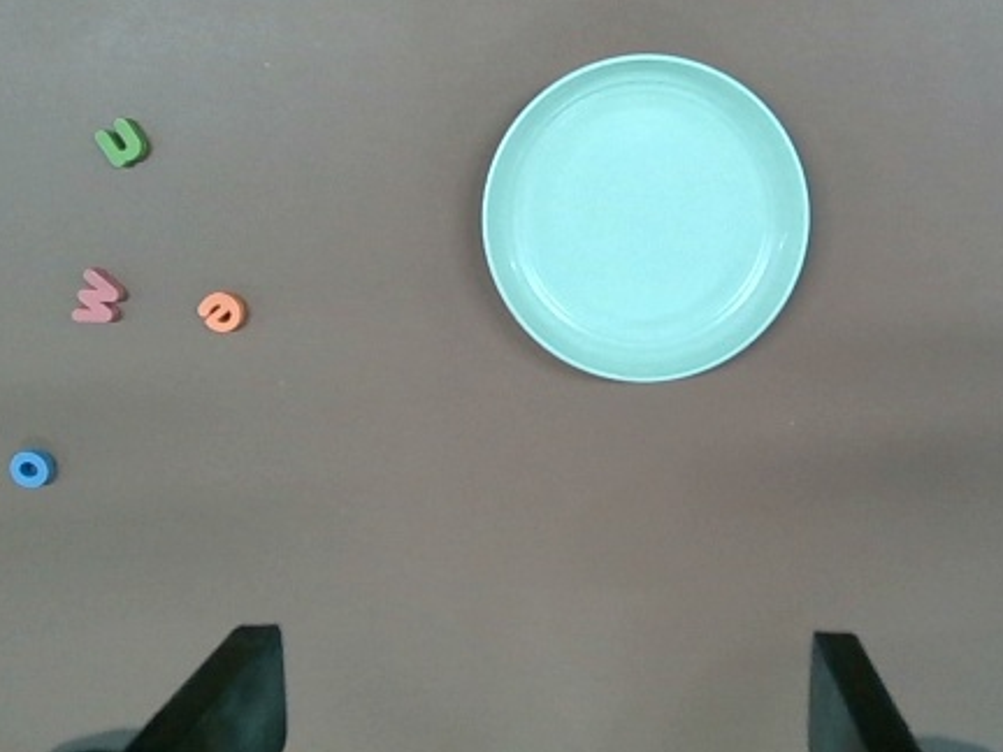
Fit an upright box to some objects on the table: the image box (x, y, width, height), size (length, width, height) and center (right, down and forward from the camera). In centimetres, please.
- turquoise plate: [483, 56, 327, 327]; [19.3, 19.3, 2.0]; [8.8, -9.6, 54.7] cm

